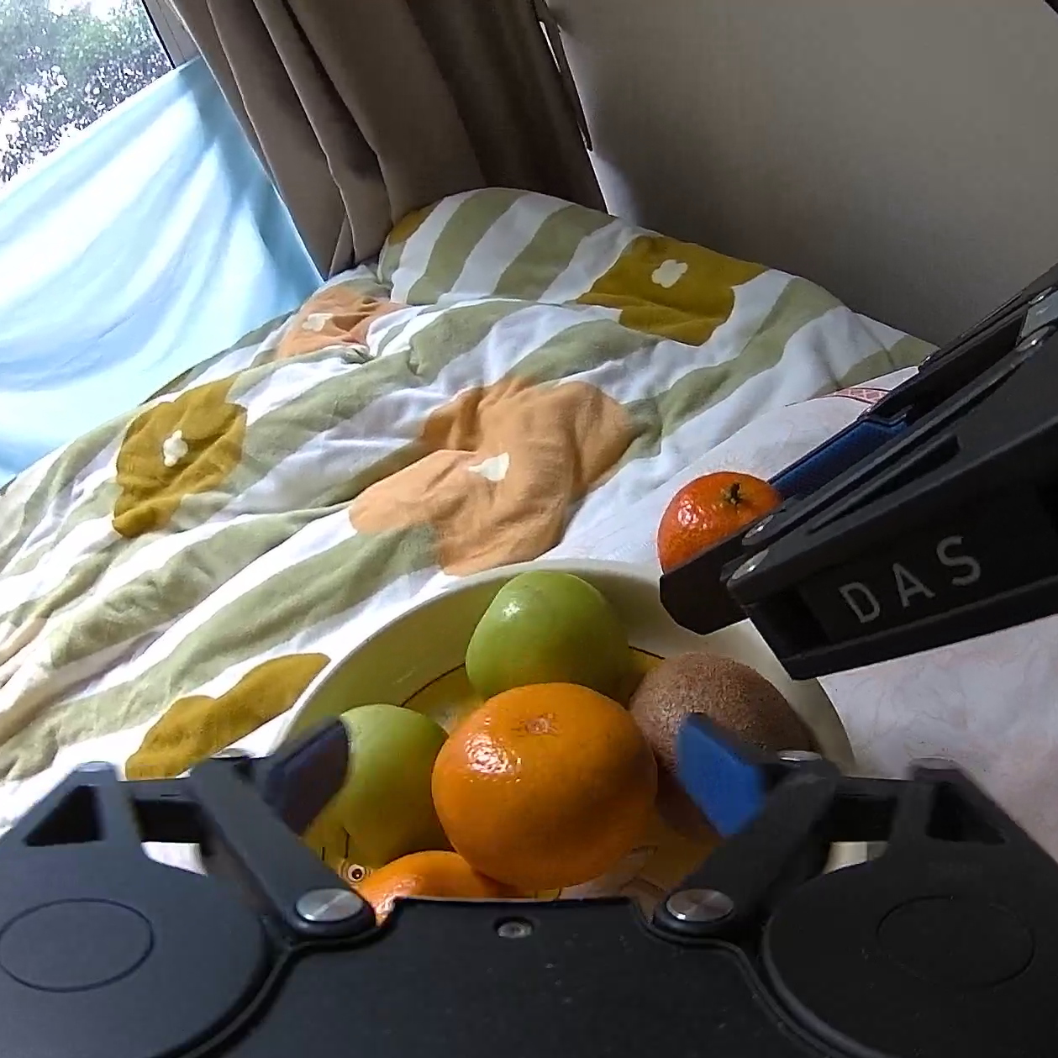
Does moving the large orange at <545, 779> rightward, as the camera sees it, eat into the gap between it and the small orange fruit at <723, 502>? yes
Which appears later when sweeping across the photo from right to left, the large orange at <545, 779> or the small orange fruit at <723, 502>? the large orange
